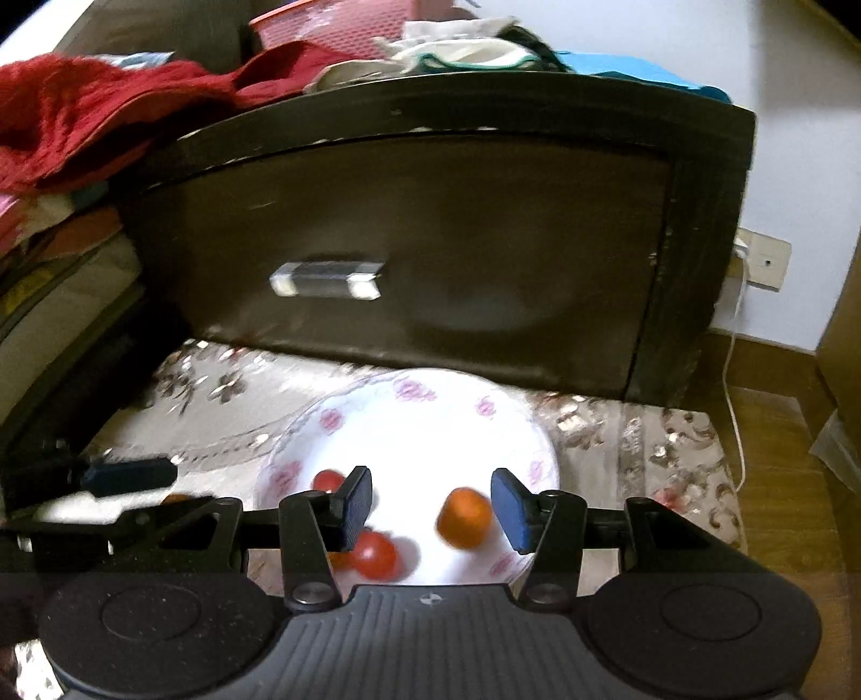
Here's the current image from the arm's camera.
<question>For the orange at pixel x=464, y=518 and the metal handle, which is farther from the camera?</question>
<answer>The metal handle, it's more distant.</answer>
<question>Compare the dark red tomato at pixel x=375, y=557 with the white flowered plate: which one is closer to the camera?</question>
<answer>Closer: the dark red tomato</answer>
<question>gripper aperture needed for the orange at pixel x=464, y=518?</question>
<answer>0.027 m wide.</answer>
